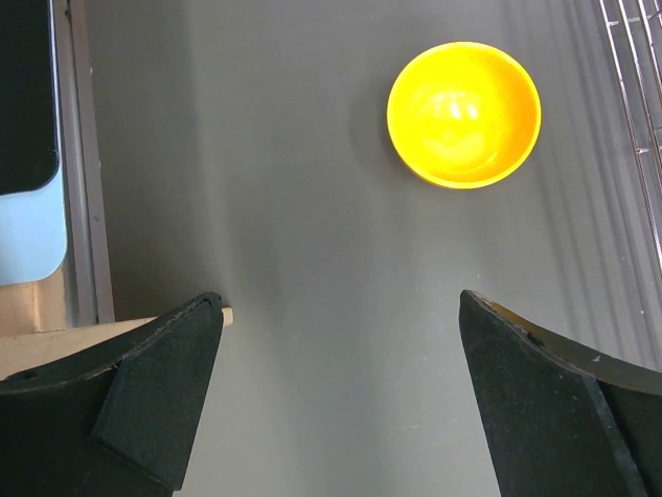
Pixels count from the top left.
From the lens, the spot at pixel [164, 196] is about 37.6 centimeters away.
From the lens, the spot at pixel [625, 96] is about 34.1 centimeters away.
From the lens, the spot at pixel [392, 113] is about 30.1 centimeters away.
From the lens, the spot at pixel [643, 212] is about 33.2 centimeters away.
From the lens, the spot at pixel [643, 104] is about 33.7 centimeters away.
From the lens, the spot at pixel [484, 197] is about 34.7 centimeters away.
